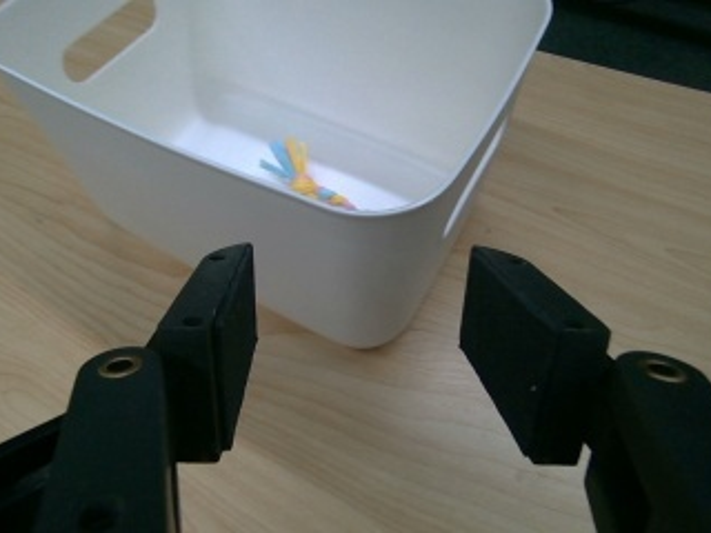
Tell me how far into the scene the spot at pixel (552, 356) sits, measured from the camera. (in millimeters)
75

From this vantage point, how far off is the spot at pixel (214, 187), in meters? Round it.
0.20

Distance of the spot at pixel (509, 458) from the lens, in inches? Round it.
11

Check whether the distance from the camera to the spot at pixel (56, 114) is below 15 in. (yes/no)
Yes

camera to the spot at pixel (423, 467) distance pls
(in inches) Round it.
10

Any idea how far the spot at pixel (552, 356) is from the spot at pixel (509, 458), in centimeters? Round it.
22

